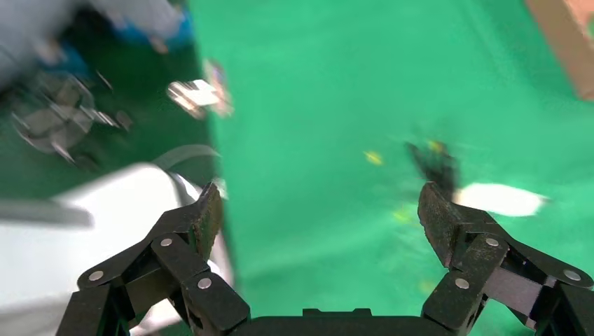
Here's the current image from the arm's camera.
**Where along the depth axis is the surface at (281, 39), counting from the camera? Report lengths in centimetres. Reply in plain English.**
About 38.9 centimetres from the camera.

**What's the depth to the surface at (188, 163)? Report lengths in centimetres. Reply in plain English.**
The camera is 123.4 centimetres from the surface at (188, 163).

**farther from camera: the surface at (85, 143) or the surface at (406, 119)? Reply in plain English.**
I think the surface at (85, 143).

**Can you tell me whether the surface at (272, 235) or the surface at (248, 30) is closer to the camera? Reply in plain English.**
The surface at (272, 235) is closer to the camera.

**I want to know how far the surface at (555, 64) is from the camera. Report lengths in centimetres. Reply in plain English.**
It's 33.0 centimetres away.

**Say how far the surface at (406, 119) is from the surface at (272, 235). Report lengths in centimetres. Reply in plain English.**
Around 19.6 centimetres.

